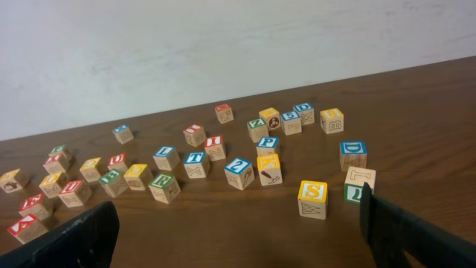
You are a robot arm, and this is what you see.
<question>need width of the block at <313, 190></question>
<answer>3.1 centimetres</answer>
